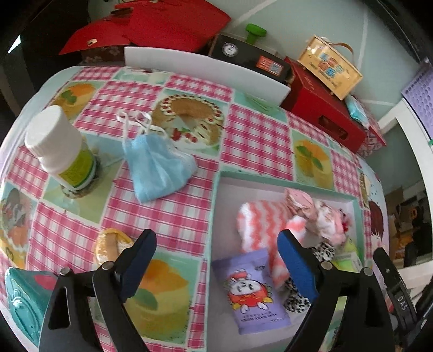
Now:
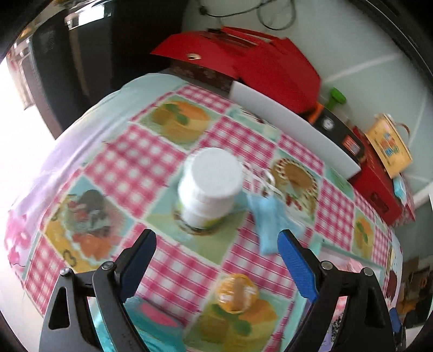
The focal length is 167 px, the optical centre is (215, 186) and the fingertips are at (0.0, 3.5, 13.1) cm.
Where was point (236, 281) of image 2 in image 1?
[108, 237]
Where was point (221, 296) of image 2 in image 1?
[98, 257]
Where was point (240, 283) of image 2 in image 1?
[114, 240]
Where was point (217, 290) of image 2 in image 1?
[96, 252]
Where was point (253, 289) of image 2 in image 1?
[127, 245]
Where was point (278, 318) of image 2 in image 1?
[189, 284]
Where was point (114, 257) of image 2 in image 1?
[30, 240]
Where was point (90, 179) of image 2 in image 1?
[11, 181]
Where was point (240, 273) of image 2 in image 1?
[115, 228]
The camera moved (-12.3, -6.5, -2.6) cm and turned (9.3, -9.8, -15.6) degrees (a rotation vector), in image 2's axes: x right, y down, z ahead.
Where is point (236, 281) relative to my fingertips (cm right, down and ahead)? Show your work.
In image 1: (108, 237)
Lens distortion: too large to triangulate
Estimated depth ≈ 17.3 cm
Right of the camera ≈ 2.5 cm
Down from the camera ≈ 11.2 cm
From the fingertips = (right, down, depth) - fingertips = (2.5, 11.2, 17.3) - (0.0, 3.5, 13.1) = (2.5, 7.7, 4.2) cm
Between the fingers? no
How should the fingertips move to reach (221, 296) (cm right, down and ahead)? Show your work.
In image 1: (98, 257)
Lens distortion: too large to triangulate
Estimated depth ≈ 16.3 cm
Right of the camera ≈ 0.6 cm
Down from the camera ≈ 12.8 cm
From the fingertips = (right, down, depth) - fingertips = (0.6, 12.8, 16.3) - (0.0, 3.5, 13.1) = (0.6, 9.3, 3.2) cm
Between the fingers? no
